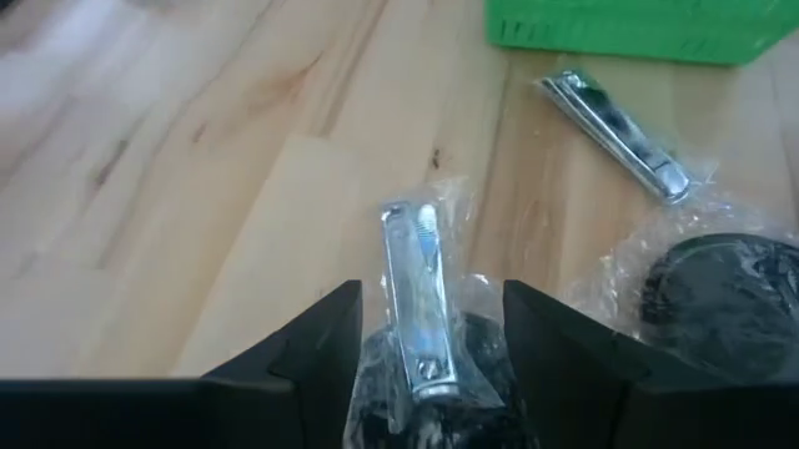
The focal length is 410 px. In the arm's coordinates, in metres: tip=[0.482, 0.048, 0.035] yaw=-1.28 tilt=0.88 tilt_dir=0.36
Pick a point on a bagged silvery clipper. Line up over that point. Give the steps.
Bagged silvery clipper: at (413, 299)
Going straight down, the gripper lands at: (440, 330)
Gap right in the picture ≈ -0.008 m
Gap up in the picture ≈ 0.011 m
Picture right, in the arm's axes = (cos(yaw), sin(yaw)) = (cos(-1.28), sin(-1.28)) = (0.287, -0.958)
Picture up, in the arm's axes = (-sin(yaw), cos(yaw)) = (0.958, 0.287)
Move = gap right × picture right + gap up × picture up = -0.008 × (0.287, -0.958) + 0.011 × (0.958, 0.287) = (0.008, 0.011) m
New position = tip + move = (0.482, 0.048) + (0.008, 0.011) = (0.490, 0.059) m
Length of the move = √(0.008² + 0.011²) = 0.014 m
Already lined up (within 0.02 m)? 0.014 < 0.02, so yes
